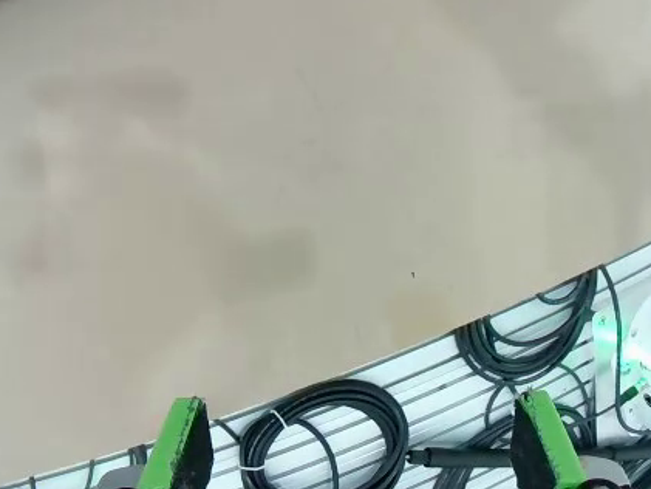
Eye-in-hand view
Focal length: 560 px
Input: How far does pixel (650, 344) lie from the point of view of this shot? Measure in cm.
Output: around 57.8 centimeters
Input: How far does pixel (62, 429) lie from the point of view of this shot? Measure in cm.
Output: around 34.1 centimeters
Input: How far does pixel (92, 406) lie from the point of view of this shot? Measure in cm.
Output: around 34.2 centimeters
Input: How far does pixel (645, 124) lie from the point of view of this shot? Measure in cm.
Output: around 38.9 centimeters
